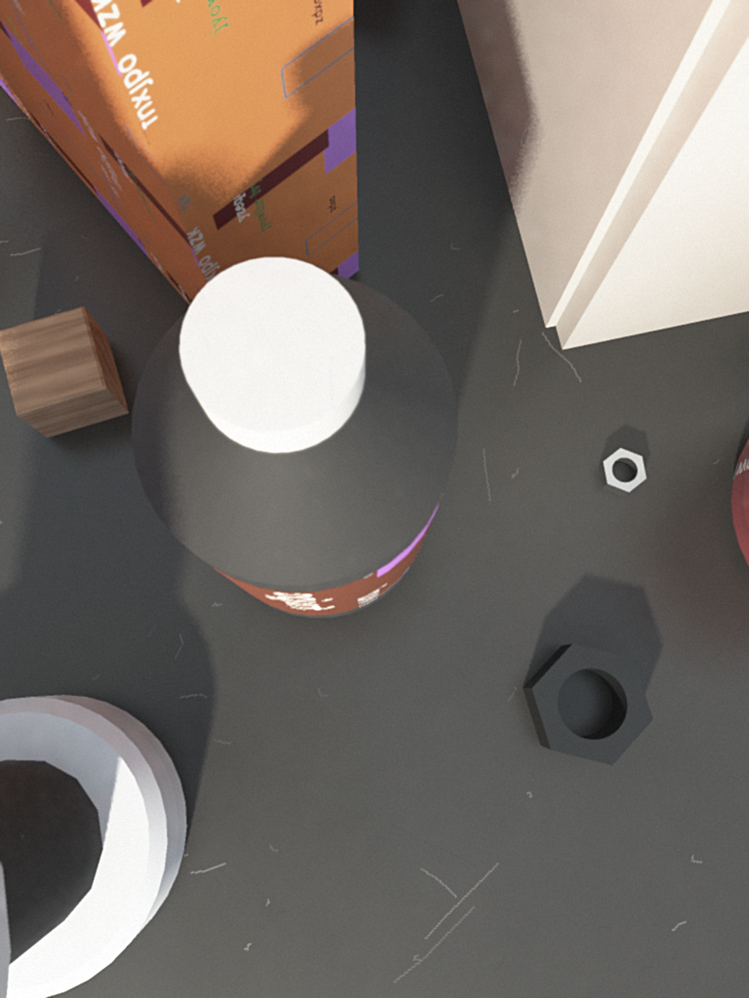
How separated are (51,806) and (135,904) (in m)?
0.043

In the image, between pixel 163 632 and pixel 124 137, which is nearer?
pixel 124 137

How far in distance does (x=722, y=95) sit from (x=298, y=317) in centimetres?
9.7

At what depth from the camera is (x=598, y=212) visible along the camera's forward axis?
238mm

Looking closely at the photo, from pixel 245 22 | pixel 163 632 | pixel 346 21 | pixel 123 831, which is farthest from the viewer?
pixel 163 632

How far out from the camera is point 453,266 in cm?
31.4

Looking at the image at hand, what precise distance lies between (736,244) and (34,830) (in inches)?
9.19

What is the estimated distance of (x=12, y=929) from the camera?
0.184 m

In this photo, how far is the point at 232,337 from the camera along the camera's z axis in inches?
5.77

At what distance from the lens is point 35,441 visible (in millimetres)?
301

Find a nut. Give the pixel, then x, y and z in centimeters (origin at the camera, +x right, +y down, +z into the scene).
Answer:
(631, 463), at (8.5, -1.2, 29.7)

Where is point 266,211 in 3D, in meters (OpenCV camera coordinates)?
(-0.028, -0.075, 0.234)

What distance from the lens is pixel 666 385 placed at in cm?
30.6

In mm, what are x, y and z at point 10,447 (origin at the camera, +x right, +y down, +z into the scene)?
(-121, -17, 300)

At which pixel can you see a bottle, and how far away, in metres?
(304, 443), 0.154 metres

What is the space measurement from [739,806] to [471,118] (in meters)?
0.250

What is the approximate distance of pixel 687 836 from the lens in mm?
278

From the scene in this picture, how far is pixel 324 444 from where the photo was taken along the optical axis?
0.162m

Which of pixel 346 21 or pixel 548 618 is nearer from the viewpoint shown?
pixel 346 21
